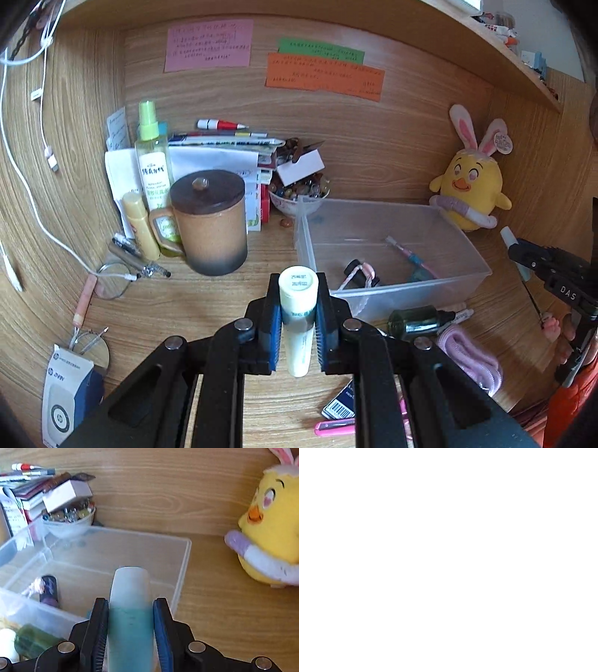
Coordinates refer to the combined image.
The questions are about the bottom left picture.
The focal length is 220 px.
How much jaw opening does the frosted cap at [130, 588] require? Roughly is fine.
2 cm
Determine the distance from the small dark bottle at [49, 588] to the bin at [169, 543]. Roughly is fine.
17 cm
